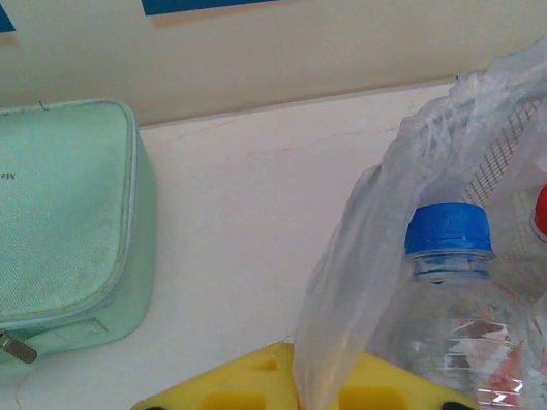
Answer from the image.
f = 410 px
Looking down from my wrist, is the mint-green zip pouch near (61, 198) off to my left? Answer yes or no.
yes
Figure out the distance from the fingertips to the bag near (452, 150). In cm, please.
8.4 centimetres
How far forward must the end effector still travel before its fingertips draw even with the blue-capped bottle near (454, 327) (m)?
0.033 metres
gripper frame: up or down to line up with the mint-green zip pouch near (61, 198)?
down
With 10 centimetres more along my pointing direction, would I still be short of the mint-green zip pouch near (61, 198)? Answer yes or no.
yes
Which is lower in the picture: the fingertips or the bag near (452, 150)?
the fingertips
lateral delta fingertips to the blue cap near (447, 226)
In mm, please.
51 millimetres to the right
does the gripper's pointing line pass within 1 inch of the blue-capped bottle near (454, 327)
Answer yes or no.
no
